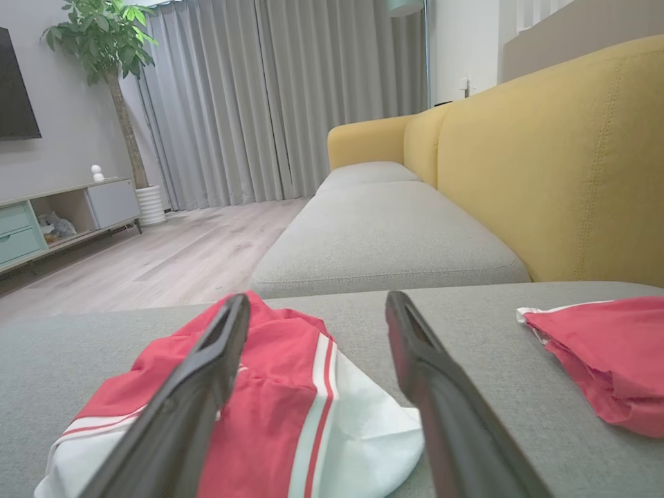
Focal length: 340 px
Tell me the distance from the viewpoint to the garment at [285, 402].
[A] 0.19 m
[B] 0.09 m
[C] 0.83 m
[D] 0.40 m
[A]
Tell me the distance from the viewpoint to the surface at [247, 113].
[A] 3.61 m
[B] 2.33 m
[A]
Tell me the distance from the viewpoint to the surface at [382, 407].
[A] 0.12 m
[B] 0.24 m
[B]
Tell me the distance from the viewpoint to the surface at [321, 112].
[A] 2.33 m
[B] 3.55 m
[B]
